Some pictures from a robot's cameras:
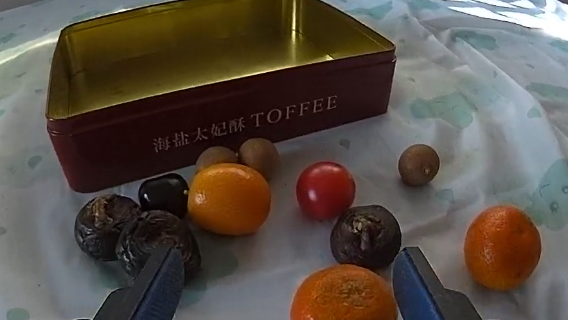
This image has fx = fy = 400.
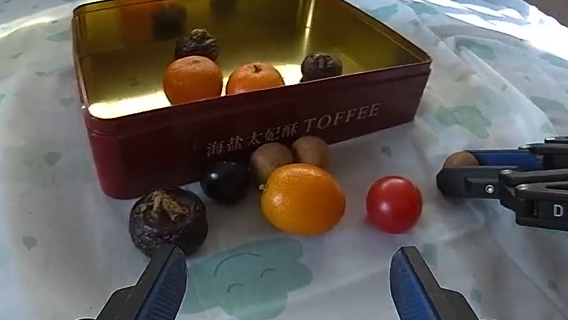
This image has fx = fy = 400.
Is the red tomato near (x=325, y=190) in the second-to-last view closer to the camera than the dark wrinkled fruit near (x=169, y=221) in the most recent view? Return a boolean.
false
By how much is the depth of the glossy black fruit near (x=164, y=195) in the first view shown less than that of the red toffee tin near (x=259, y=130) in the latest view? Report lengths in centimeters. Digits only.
2.9
